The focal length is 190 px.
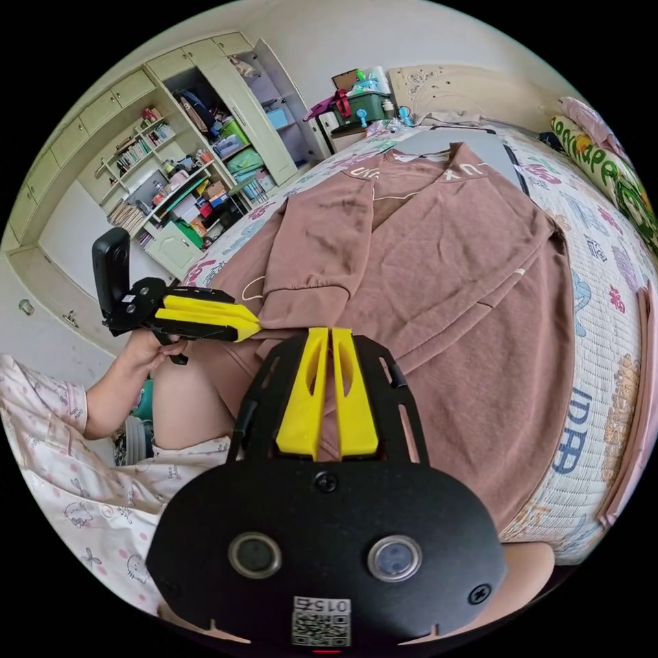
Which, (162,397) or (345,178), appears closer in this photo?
(162,397)

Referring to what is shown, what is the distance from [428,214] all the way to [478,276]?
0.462 feet

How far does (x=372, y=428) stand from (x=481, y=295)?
0.172m

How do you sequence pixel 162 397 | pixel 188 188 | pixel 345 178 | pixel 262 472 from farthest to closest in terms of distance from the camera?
pixel 188 188 → pixel 345 178 → pixel 162 397 → pixel 262 472

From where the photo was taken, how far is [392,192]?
31.6 centimetres

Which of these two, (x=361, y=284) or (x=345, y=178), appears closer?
(x=361, y=284)

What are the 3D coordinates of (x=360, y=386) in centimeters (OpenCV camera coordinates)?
(1.3, 2.2, 7.9)

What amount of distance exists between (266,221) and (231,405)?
0.487 m

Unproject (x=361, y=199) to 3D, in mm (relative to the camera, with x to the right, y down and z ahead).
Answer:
(65, -276, 338)

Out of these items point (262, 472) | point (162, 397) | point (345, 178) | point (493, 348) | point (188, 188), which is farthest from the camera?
point (188, 188)

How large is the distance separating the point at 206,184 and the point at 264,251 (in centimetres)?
241.7

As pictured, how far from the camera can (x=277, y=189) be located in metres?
2.064

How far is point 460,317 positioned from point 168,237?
244.7cm

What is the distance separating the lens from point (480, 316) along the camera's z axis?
0.483 ft

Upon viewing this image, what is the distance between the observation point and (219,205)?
1.757m

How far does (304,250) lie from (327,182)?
0.353 m

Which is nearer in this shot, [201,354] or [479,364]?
[479,364]

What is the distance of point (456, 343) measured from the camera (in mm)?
155

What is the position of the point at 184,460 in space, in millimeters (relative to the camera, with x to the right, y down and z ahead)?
(-258, 224, 241)

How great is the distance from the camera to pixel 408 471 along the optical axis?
0.045m

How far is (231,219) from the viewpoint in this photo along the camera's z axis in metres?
1.929

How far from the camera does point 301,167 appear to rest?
2.177 m

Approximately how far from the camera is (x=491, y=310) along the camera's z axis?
14.7cm
